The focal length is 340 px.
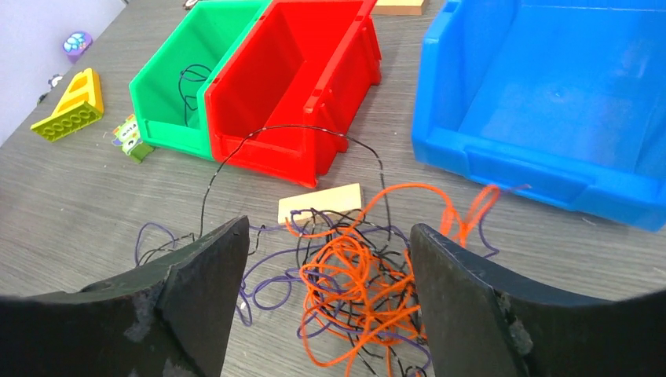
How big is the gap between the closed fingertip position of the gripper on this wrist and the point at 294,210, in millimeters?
150

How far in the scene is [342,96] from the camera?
306 millimetres

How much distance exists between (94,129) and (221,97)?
11.96 inches

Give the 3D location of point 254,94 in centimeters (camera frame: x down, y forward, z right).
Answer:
(-10.1, 35.8, -8.5)

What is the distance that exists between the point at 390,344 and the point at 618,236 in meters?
0.166

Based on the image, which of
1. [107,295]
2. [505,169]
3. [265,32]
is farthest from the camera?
[265,32]

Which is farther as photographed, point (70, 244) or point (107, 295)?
point (70, 244)

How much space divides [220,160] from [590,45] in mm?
355

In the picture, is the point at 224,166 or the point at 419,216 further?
the point at 224,166

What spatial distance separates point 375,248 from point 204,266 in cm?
18.4

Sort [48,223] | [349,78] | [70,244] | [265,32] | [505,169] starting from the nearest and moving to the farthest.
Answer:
[505,169]
[349,78]
[265,32]
[70,244]
[48,223]

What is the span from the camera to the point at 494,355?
7.2cm

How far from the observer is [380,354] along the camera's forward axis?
23.1 centimetres

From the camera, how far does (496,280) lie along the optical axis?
8.2 centimetres

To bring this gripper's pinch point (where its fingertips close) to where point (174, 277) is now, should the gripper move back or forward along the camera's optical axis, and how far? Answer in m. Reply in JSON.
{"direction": "back", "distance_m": 0.067}

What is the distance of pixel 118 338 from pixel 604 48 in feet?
1.269

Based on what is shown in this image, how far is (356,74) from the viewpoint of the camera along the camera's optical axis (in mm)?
322

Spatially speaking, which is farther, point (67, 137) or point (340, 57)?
point (67, 137)

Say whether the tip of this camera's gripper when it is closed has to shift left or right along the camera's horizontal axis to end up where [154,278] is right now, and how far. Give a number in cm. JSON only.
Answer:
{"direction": "left", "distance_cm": 4.0}

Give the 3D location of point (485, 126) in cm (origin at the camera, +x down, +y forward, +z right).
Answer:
(-5.5, 29.1, 13.0)

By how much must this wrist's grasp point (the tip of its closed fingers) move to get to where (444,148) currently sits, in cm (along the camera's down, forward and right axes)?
(-4.5, 8.5, 7.9)

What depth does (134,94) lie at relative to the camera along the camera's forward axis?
14.63 inches

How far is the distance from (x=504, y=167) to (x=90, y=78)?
629mm

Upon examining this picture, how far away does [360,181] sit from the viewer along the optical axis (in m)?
0.307

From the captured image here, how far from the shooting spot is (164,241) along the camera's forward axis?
1.130 ft

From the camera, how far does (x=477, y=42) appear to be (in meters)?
0.264

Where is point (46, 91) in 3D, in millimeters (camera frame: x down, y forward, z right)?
(-195, 668, -573)
